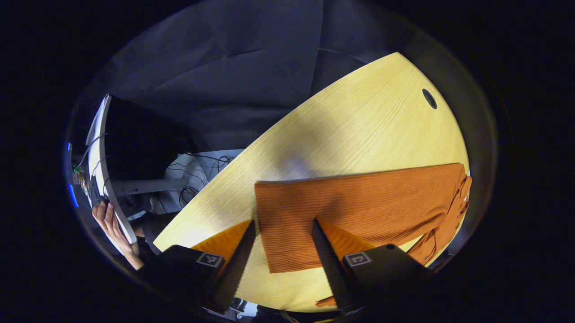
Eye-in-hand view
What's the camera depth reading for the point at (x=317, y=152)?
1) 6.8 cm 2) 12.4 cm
2)
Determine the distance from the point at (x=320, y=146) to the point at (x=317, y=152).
0.7 cm.
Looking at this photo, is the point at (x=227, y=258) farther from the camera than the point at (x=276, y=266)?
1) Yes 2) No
2)
